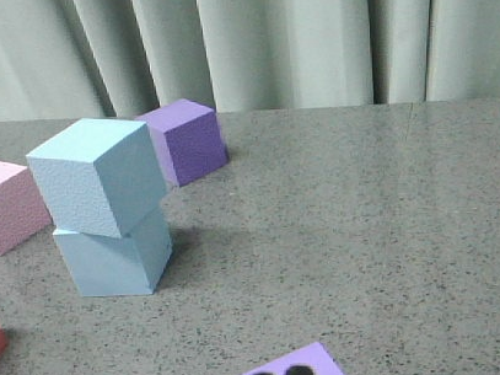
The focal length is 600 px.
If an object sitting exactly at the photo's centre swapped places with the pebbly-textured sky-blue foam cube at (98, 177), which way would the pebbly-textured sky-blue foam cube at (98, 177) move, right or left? Right
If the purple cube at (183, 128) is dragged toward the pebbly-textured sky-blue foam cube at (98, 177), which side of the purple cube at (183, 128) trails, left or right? Right
